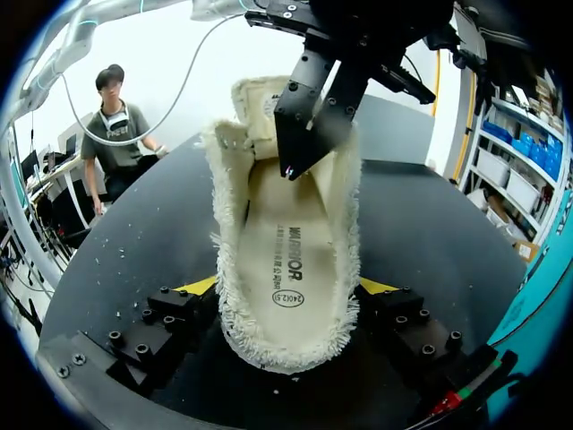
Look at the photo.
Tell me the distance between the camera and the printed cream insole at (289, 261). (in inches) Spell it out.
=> five inches
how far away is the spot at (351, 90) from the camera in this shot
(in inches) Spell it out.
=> four inches
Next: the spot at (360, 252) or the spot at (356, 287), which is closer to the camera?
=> the spot at (356, 287)
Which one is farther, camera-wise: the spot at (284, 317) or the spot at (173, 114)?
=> the spot at (173, 114)
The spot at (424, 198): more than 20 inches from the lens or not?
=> no
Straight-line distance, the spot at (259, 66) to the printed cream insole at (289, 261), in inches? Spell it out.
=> sixty-one inches
